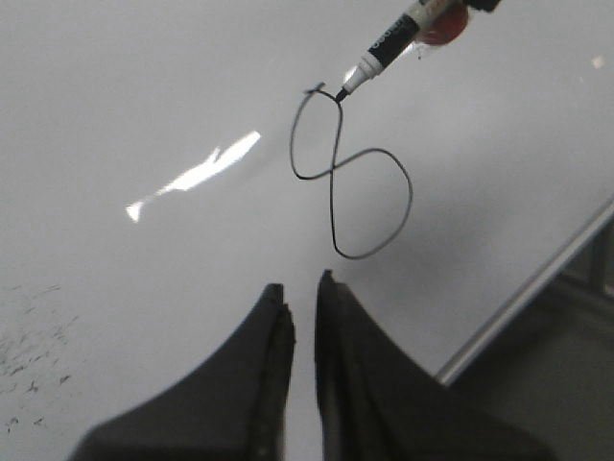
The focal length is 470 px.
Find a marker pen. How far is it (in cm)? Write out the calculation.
Pixel: (418, 18)
Edges: (384, 34), (400, 53)
Apparent span = √((400 - 384)² + (53 - 34)²) = 25 px
Actual span ≈ 1.4 cm
Depth = focal length × actual span / apparent span = 470 × 1.4 / 25 = 26.3 cm
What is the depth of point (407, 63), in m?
0.467
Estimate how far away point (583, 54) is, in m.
0.545
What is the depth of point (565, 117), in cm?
52.7
